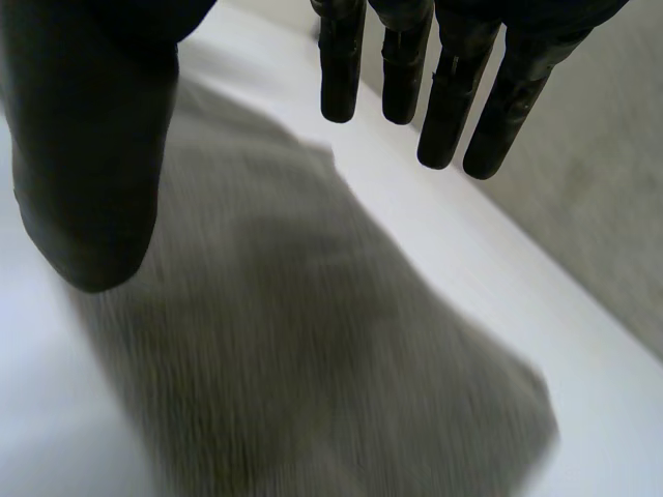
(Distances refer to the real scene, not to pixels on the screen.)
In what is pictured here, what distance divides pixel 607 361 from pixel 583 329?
0.042m

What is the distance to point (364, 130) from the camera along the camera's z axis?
0.604 m

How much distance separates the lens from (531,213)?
607 millimetres

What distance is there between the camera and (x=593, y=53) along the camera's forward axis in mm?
542

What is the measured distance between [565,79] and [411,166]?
243 mm

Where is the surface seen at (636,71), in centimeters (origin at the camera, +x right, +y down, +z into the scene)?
(39.0, -21.9, 51.1)

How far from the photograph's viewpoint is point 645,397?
1.420ft

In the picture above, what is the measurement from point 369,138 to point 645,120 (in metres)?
0.350

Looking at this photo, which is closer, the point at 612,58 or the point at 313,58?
the point at 612,58

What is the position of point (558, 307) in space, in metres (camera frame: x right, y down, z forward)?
(0.279, 0.075, 0.490)

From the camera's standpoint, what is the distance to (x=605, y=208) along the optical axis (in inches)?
21.35

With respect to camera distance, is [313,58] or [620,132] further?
[313,58]

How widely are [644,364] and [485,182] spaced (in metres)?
0.322

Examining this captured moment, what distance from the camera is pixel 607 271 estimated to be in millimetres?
545

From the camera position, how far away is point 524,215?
24.19 inches

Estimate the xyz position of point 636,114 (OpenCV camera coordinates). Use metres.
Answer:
(0.393, -0.166, 0.514)

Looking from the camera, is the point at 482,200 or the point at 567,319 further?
the point at 482,200

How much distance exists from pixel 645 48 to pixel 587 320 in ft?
1.138

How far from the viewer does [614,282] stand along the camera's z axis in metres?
0.540

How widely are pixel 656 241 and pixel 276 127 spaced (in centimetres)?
49.4

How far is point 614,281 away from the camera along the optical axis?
541mm
